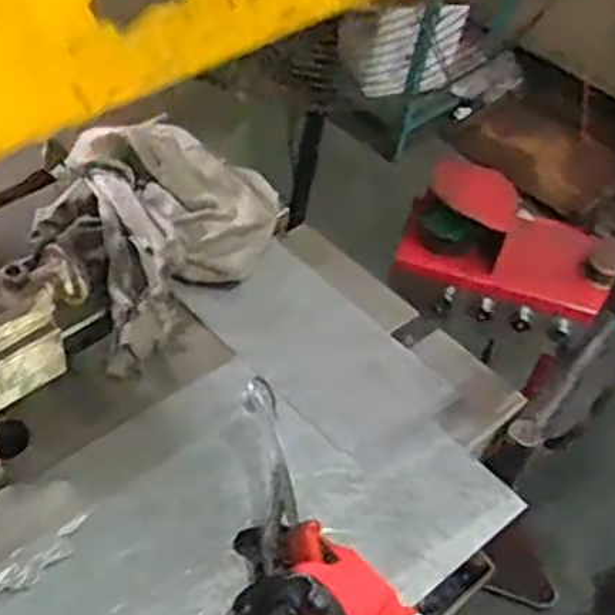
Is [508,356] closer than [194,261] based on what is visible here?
No

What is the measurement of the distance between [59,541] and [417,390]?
0.33m

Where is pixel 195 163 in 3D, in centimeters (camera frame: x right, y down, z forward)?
(-11.3, -14.5, 89.1)

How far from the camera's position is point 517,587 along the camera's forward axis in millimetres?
1816

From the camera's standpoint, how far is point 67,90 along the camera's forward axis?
1.085 feet

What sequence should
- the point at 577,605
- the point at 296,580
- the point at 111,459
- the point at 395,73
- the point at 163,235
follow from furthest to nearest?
the point at 395,73 > the point at 577,605 > the point at 163,235 > the point at 111,459 > the point at 296,580

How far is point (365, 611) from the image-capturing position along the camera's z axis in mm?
558

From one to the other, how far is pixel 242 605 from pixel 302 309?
308 millimetres

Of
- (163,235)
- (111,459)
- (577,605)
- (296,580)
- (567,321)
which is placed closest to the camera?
(296,580)

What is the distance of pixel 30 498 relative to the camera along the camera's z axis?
65.5cm

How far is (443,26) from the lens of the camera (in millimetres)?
2523

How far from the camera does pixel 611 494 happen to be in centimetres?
207.0

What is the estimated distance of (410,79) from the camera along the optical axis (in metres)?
2.57

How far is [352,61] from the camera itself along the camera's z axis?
250.6 centimetres

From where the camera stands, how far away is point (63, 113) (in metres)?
0.34

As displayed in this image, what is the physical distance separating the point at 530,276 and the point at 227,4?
943 mm

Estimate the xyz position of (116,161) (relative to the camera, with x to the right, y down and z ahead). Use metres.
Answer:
(-0.185, -0.141, 0.853)

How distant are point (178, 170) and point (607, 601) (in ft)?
4.49

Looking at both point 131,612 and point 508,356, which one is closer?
point 131,612

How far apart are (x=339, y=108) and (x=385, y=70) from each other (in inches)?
7.80

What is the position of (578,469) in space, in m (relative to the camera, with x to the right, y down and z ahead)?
(0.619, 0.370, 2.054)

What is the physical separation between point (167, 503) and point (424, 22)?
79.63 inches

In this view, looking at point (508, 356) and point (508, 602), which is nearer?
point (508, 356)
